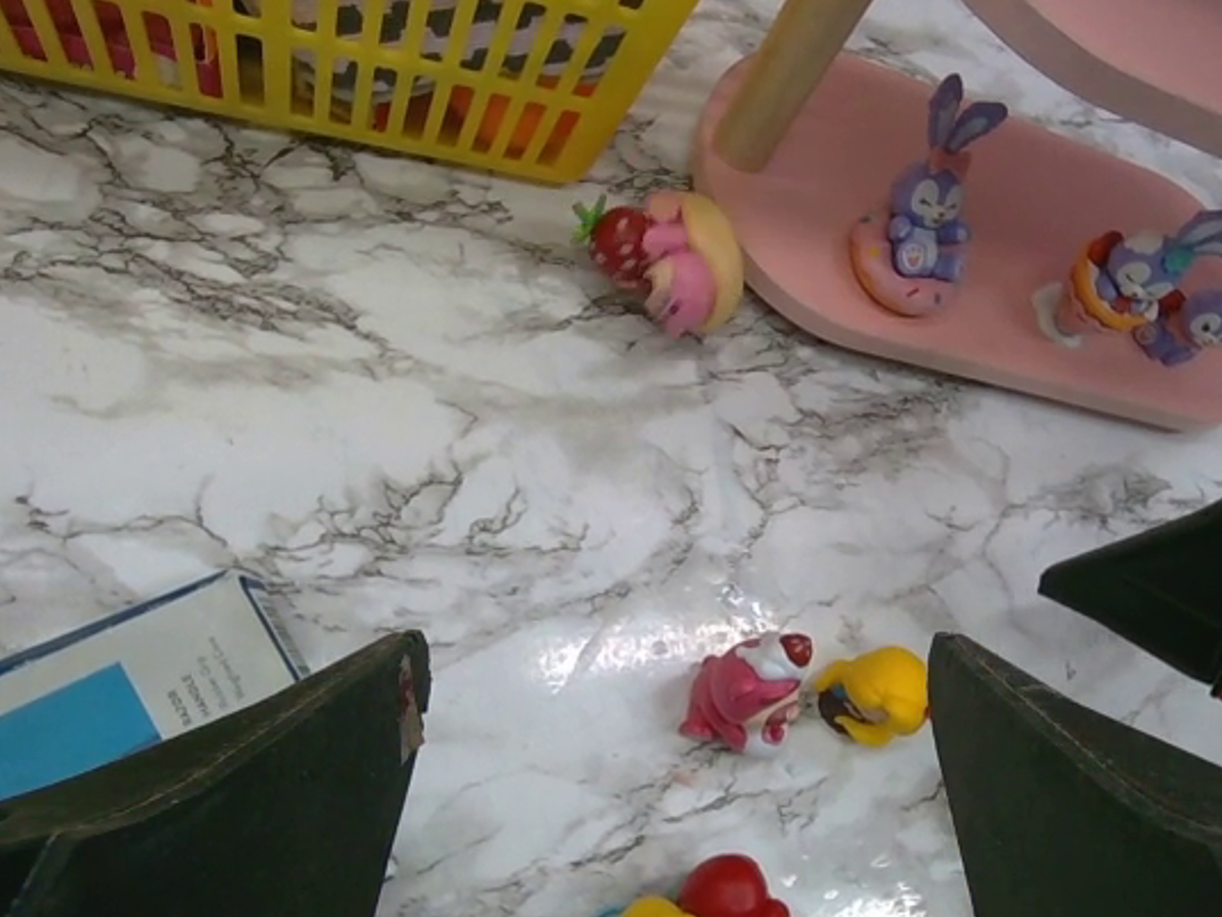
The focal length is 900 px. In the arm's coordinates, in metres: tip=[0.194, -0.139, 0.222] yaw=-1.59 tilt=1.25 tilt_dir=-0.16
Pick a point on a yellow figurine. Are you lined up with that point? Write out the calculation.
Yellow figurine: at (872, 694)
Going straight down, the gripper lands at: (475, 775)
Error right in the picture ~ 0.145 m
Error up in the picture ~ 0.034 m
Picture right, in the arm's axes = (cos(yaw), sin(yaw)) = (cos(-1.59), sin(-1.59)) = (-0.019, -1.000)
Picture up, in the arm's axes = (-sin(yaw), cos(yaw)) = (1.000, -0.019)
Move = error right * picture right + error up * picture up = 0.145 * (-0.019, -1.000) + 0.034 * (1.000, -0.019) = (0.031, -0.146) m
New position = tip + move = (0.194, -0.139) + (0.031, -0.146) = (0.225, -0.285) m
Length of the move = sqrt(0.031**2 + (-0.146)**2) = 0.149 m
Lined up (within 0.02 m)? 0.149 >= 0.02, so no
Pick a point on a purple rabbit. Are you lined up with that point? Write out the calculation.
Purple rabbit: at (926, 231)
Going straight down, the gripper lands at: (475, 775)
Error right in the picture ~ 0.180 m
Error up in the picture ~ 0.256 m
Picture right, in the arm's axes = (cos(yaw), sin(yaw)) = (cos(-1.59), sin(-1.59)) = (-0.019, -1.000)
Picture up, in the arm's axes = (-sin(yaw), cos(yaw)) = (1.000, -0.019)
Move = error right * picture right + error up * picture up = 0.180 * (-0.019, -1.000) + 0.256 * (1.000, -0.019) = (0.253, -0.185) m
New position = tip + move = (0.194, -0.139) + (0.253, -0.185) = (0.447, -0.324) m
Length of the move = sqrt(0.253**2 + (-0.185)**2) = 0.313 m
Lined up (within 0.02 m)? 0.313 >= 0.02, so no
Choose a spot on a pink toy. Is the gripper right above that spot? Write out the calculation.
Pink toy: at (744, 692)
Going straight down, the gripper lands at: (475, 775)
Error right in the picture ~ 0.087 m
Error up in the picture ~ 0.029 m
Picture right, in the arm's axes = (cos(yaw), sin(yaw)) = (cos(-1.59), sin(-1.59)) = (-0.019, -1.000)
Picture up, in the arm's axes = (-sin(yaw), cos(yaw)) = (1.000, -0.019)
Move = error right * picture right + error up * picture up = 0.087 * (-0.019, -1.000) + 0.029 * (1.000, -0.019) = (0.027, -0.088) m
New position = tip + move = (0.194, -0.139) + (0.027, -0.088) = (0.221, -0.227) m
Length of the move = sqrt(0.027**2 + (-0.088)**2) = 0.092 m
Lined up (within 0.02 m)? 0.092 >= 0.02, so no
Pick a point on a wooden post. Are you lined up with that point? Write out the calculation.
Wooden post: at (815, 21)
Going straight down, the gripper lands at: (475, 775)
Error right in the picture ~ 0.090 m
Error up in the picture ~ 0.287 m
Picture right, in the arm's axes = (cos(yaw), sin(yaw)) = (cos(-1.59), sin(-1.59)) = (-0.019, -1.000)
Picture up, in the arm's axes = (-sin(yaw), cos(yaw)) = (1.000, -0.019)
Move = error right * picture right + error up * picture up = 0.090 * (-0.019, -1.000) + 0.287 * (1.000, -0.019) = (0.285, -0.095) m
New position = tip + move = (0.194, -0.139) + (0.285, -0.095) = (0.479, -0.234) m
Length of the move = sqrt(0.285**2 + (-0.095)**2) = 0.300 m
Lined up (within 0.02 m)? 0.300 >= 0.02, so no
